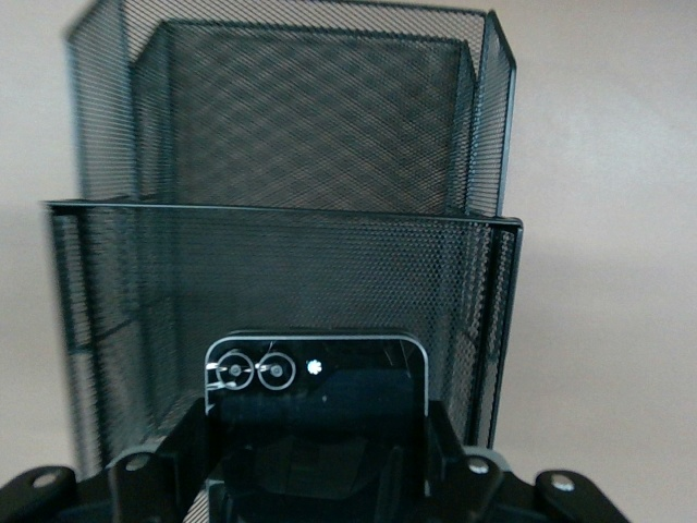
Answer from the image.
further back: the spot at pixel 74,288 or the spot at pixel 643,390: spot at pixel 643,390
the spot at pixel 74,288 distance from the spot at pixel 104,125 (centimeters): 10
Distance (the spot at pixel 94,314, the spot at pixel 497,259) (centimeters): 24
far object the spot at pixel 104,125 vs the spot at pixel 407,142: spot at pixel 407,142
